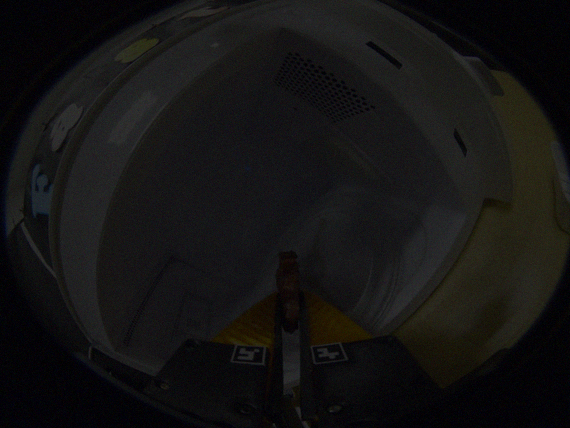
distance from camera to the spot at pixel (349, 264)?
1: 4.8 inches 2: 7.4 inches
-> 2: 7.4 inches
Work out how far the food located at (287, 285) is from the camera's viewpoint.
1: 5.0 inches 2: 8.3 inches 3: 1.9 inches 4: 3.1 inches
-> 1: 5.0 inches
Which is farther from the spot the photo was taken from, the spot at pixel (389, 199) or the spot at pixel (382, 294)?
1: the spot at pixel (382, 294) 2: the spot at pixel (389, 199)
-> 2: the spot at pixel (389, 199)
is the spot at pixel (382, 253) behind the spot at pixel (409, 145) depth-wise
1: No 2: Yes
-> 2: Yes
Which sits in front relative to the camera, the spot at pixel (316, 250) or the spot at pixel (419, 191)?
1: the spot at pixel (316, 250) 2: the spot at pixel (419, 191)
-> 2: the spot at pixel (419, 191)
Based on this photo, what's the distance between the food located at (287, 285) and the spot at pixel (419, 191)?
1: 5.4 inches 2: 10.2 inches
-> 1: 5.4 inches
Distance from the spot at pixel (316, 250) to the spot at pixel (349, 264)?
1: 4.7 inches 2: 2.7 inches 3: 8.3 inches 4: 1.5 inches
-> 2: 2.7 inches
